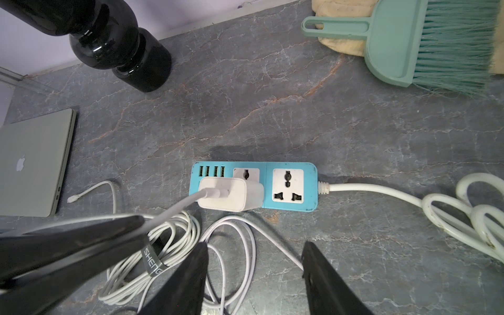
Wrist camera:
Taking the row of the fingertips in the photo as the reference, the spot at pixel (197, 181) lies above it.
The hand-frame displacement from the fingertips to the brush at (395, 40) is 16 cm to the right, 11 cm up and 17 cm forward.
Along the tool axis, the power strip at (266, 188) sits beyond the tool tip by 10 cm.
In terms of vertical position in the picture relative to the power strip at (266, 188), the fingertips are further down.
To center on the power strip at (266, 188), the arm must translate right.
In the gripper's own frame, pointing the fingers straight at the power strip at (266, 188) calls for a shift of 2 cm to the right and 3 cm down.
